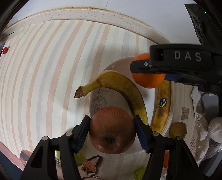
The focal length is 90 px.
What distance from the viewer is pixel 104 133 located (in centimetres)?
8.7

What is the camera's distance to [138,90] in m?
0.146

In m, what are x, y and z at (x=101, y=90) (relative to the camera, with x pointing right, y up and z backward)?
(-0.017, -0.001, -0.155)

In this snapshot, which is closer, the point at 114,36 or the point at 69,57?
the point at 69,57

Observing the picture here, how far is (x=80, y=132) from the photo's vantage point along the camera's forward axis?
77mm

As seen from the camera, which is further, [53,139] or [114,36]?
[114,36]

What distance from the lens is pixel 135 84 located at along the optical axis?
186 millimetres

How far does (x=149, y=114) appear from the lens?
187 millimetres

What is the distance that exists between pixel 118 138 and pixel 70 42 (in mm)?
215

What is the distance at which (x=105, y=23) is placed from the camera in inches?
7.73

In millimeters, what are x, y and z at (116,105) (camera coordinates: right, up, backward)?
(11, -30, -168)

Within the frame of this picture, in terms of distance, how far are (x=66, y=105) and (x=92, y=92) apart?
64 millimetres

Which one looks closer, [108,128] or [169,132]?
[108,128]

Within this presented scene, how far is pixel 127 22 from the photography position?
0.184 metres

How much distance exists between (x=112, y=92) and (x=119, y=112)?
6.8cm

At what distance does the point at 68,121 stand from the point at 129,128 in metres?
0.119

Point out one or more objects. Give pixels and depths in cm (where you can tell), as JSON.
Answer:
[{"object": "striped cloth", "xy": [47, 68], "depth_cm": 14.7}, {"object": "white bowl", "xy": [119, 64], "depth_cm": 15.8}, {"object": "small red fruit", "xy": [5, 49]}, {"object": "orange", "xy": [148, 81], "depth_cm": 12.1}, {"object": "kiwi", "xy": [177, 128], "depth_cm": 17.3}, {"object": "red apple", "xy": [112, 129], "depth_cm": 8.8}]

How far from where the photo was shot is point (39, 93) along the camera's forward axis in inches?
5.40
